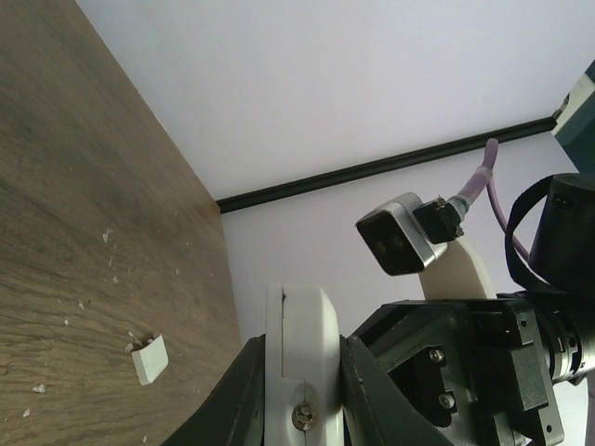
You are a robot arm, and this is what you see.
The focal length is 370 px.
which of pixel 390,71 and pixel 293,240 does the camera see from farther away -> That would be pixel 293,240.
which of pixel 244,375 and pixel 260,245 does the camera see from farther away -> That would be pixel 260,245.
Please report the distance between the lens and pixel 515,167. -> 37.6 in or so.
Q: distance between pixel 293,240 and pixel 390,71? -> About 17.8 in.
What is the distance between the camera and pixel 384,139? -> It's 35.6 in away.
